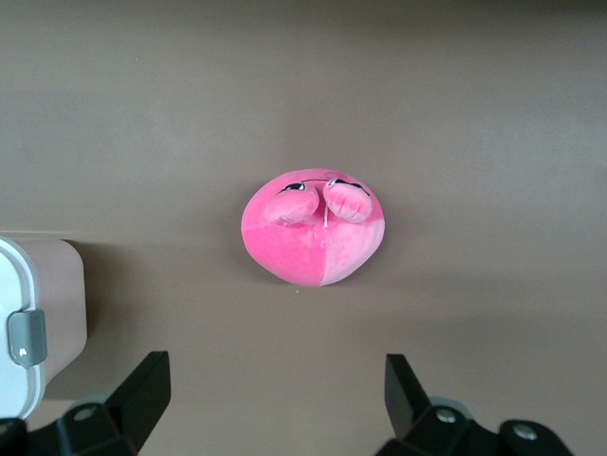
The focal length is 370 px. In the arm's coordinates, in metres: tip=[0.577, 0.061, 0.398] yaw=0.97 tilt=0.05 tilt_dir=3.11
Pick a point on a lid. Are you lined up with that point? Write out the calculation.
Lid: at (22, 315)
Where the gripper would land: (301, 262)
Error right in the picture ≈ -0.317 m
Error up in the picture ≈ -0.052 m
Picture right, in the arm's axes = (cos(yaw), sin(yaw)) = (cos(0.97), sin(0.97)) = (0.565, 0.825)
Picture up, in the arm's axes = (-sin(yaw), cos(yaw)) = (-0.825, 0.565)
Move = error right × picture right + error up × picture up = -0.317 × (0.565, 0.825) + (-0.052) × (-0.825, 0.565) = (-0.136, -0.291) m
New position = tip + move = (0.577, 0.061) + (-0.136, -0.291) = (0.441, -0.230) m
Length of the move = √((-0.136)² + (-0.291)²) = 0.321 m
Lined up (within 0.02 m)? 0.321 ≥ 0.02, so no
